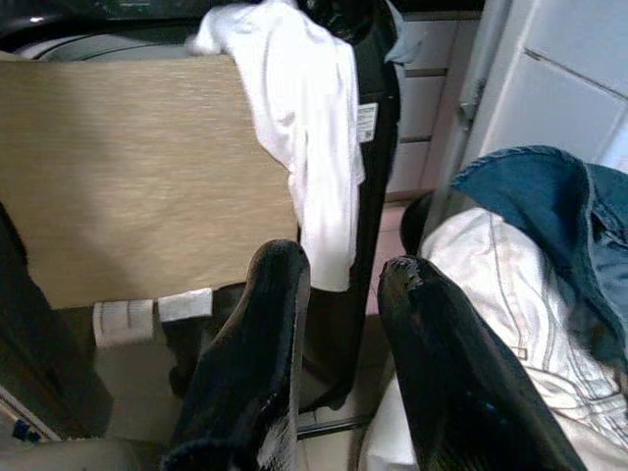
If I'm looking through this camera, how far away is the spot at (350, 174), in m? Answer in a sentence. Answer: The depth of the spot at (350, 174) is 0.449 m.
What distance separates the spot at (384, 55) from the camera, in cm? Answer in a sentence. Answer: Looking through the camera, the spot at (384, 55) is about 46.1 cm away.
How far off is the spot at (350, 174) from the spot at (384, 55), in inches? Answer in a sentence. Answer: The estimated distance from the spot at (350, 174) to the spot at (384, 55) is 5.8 in.
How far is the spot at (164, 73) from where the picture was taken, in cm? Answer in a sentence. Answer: Seen from the camera, the spot at (164, 73) lies at a depth of 38.4 cm.
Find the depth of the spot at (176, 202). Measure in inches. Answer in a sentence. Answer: The depth of the spot at (176, 202) is 17.9 in.
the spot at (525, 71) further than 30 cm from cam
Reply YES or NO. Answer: YES.
